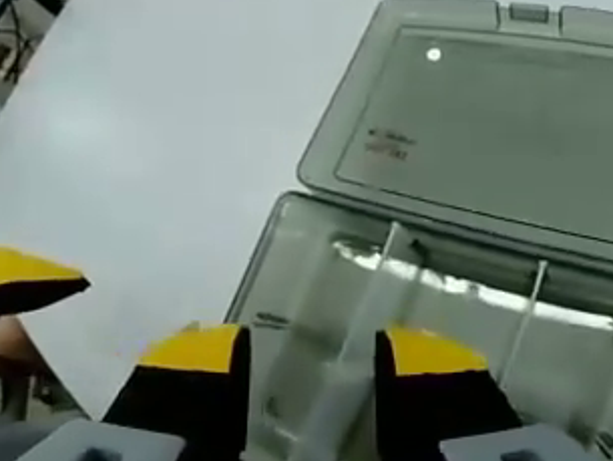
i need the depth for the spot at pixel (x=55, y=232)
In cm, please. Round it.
35 cm
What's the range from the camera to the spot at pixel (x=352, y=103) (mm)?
195 mm
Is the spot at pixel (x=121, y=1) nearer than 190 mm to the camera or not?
no
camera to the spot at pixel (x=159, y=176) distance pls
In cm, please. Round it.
30 cm
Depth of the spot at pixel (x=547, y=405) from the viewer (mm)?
145 mm
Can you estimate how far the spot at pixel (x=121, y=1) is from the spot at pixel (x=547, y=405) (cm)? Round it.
58 cm
